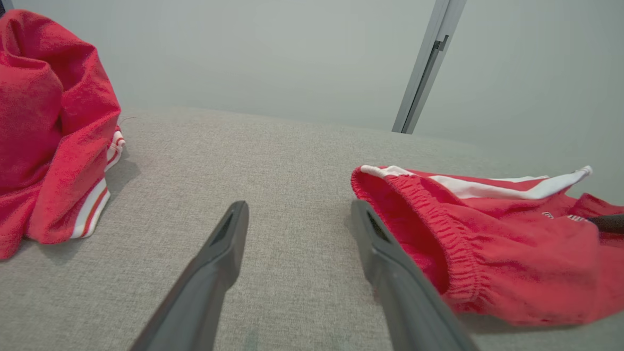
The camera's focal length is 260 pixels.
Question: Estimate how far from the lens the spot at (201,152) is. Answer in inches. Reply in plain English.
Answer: Around 11.1 in.

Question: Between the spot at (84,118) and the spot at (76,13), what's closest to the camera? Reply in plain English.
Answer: Looks like the spot at (84,118).

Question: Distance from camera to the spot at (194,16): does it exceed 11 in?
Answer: yes

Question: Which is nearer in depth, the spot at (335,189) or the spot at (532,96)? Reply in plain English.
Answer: Should be the spot at (335,189).

